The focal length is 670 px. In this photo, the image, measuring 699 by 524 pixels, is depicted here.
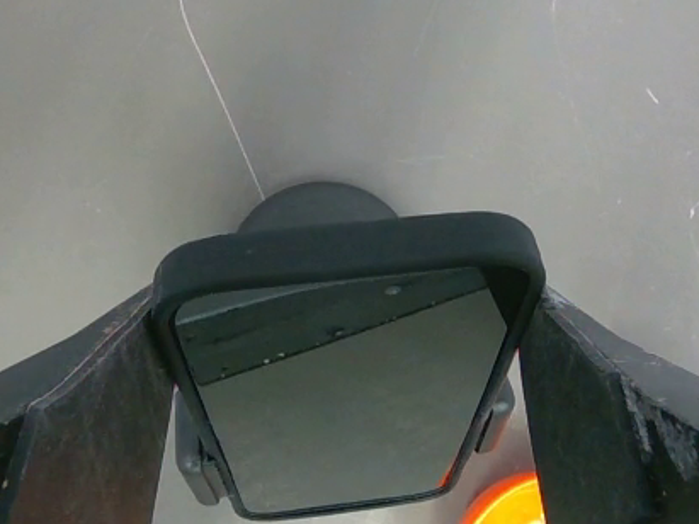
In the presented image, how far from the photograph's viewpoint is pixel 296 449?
0.18 meters

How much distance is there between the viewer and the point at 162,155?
1.260ft

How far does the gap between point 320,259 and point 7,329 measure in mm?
316

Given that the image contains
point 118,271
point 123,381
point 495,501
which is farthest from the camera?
point 118,271

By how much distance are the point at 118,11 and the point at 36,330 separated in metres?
0.19

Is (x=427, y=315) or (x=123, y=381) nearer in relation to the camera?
(x=123, y=381)

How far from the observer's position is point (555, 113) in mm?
413

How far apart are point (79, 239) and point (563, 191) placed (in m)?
0.29

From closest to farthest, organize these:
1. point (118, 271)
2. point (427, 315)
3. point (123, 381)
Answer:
point (123, 381) < point (427, 315) < point (118, 271)

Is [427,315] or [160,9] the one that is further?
[160,9]

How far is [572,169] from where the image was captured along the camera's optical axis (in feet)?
1.36

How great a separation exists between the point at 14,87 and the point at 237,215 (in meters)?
0.15

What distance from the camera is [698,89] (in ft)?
1.40

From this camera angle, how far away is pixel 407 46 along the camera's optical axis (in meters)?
0.40

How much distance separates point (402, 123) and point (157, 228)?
15.8cm

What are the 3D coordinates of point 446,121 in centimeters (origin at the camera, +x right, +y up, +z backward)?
(6.0, 8.6, -40.5)

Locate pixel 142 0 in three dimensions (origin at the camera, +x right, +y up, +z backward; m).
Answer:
(-0.124, 0.156, -0.385)

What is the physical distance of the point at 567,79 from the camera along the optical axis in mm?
415

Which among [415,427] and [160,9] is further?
[160,9]

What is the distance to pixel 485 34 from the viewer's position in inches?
16.13

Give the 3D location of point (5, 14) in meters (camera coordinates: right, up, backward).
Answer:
(-0.202, 0.145, -0.376)

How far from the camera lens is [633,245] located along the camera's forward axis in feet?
1.37
